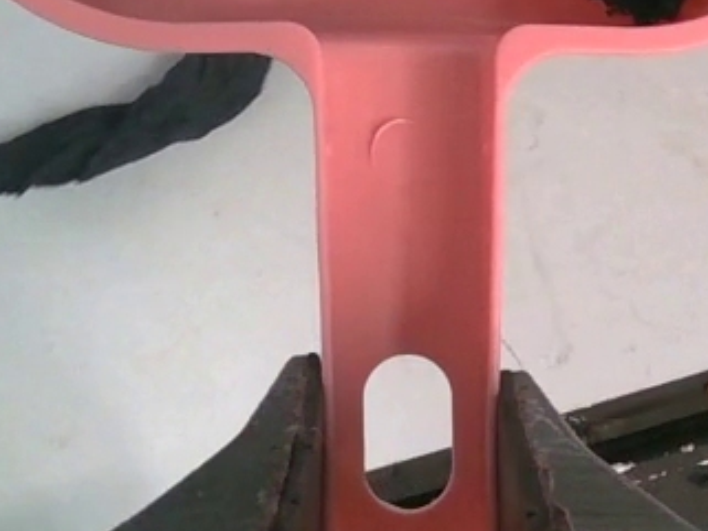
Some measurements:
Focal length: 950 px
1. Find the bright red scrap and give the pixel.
I don't see a bright red scrap.
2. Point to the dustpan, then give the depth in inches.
(x=406, y=190), 5in
